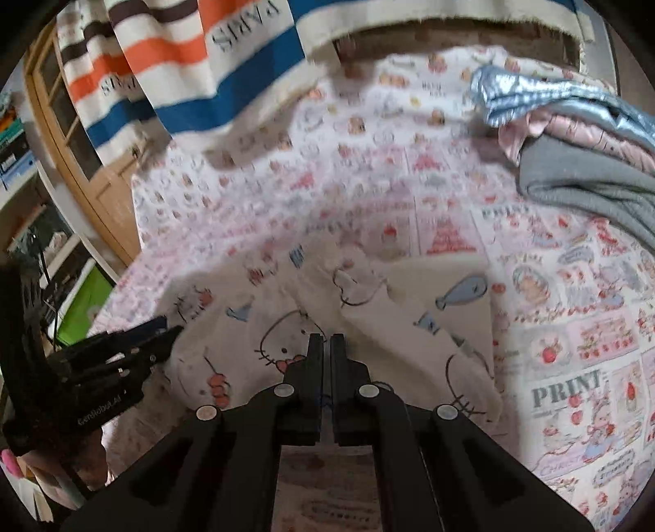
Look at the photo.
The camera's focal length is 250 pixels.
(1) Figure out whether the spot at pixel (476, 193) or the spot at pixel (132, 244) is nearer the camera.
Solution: the spot at pixel (476, 193)
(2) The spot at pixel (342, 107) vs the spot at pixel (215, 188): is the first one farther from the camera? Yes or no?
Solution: no
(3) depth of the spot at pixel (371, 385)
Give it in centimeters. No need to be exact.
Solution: 8 centimetres
